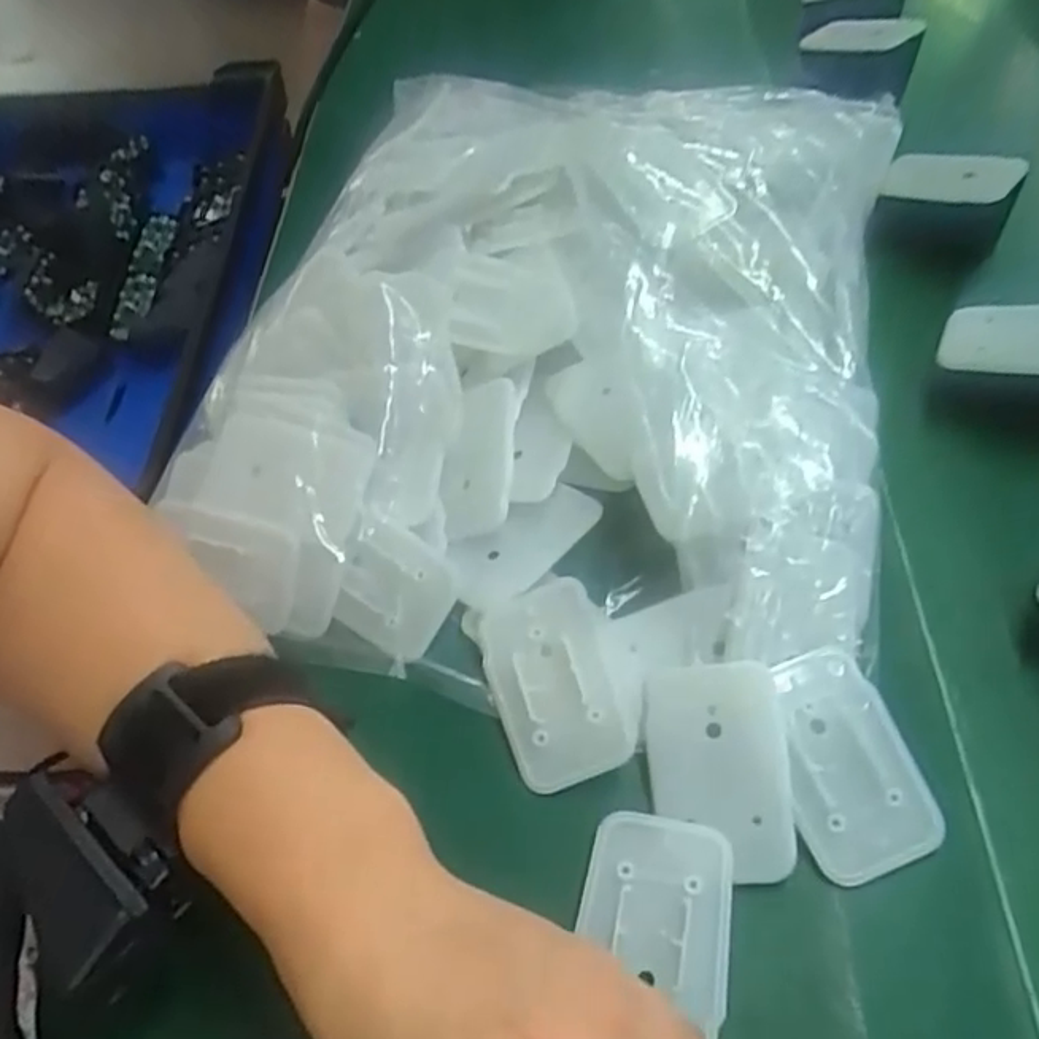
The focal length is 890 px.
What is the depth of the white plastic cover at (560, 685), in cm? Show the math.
Edge pixels: (531, 590), (600, 774)
Physical size ≈ 6.8 cm
Size in the image = √((600 - 531)² + (774 - 590)²) = 197 px
Depth = focal length · physical size / size in the image = 890 · 6.8 / 197 = 30.7 cm
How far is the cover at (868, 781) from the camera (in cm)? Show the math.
Edge pixels: (787, 661), (891, 872)
Physical size ≈ 7.6 cm
Size in the image = √((891 - 787)² + (872 - 661)²) = 235 px
Depth = focal length · physical size / size in the image = 890 · 7.6 / 235 = 28.8 cm
